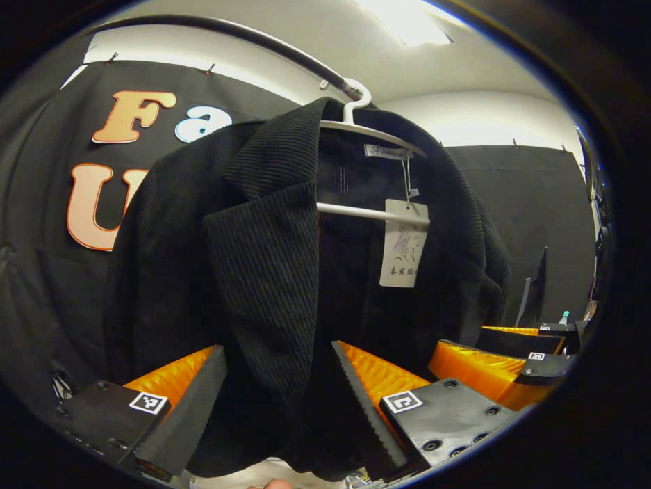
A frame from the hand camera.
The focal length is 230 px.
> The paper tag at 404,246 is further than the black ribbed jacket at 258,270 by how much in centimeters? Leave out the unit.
7.2
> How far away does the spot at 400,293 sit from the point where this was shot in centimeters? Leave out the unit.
20.2
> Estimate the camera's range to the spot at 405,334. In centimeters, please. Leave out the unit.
18.9
